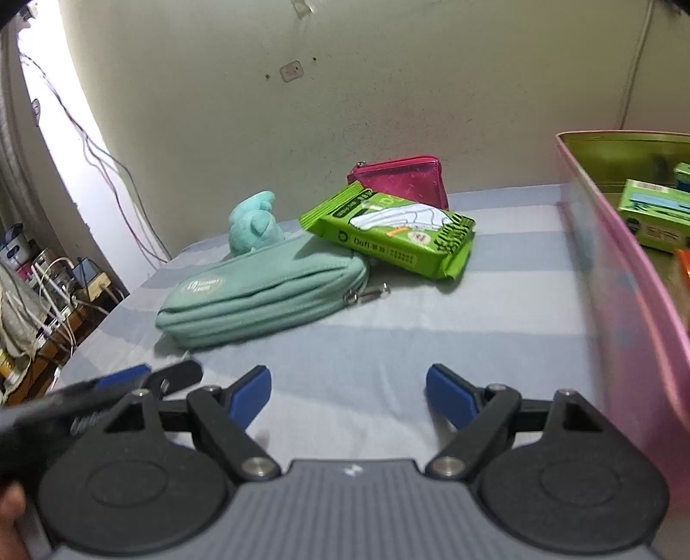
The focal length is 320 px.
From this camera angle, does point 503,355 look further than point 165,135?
No

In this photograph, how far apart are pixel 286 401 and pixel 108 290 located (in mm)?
680

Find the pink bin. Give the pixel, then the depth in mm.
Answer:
[621,275], 93 mm

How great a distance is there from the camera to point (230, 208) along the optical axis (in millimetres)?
547

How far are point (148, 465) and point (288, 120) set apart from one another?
0.450 meters

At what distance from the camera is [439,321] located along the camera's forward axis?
0.196m

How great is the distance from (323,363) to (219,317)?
0.114 meters

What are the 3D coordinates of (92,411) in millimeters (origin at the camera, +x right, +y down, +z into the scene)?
(-126, 55, 111)

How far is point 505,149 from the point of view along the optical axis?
0.315m

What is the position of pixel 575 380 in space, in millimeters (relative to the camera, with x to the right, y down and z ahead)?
(106, 40, 124)

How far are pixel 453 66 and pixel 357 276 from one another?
10.38 inches

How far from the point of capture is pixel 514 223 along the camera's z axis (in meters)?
0.260

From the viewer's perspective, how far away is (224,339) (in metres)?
0.260

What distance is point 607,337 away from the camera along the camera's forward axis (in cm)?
11.7

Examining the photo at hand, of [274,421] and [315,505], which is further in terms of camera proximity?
[274,421]

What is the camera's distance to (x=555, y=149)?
286 millimetres

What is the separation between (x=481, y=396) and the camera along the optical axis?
0.097 m
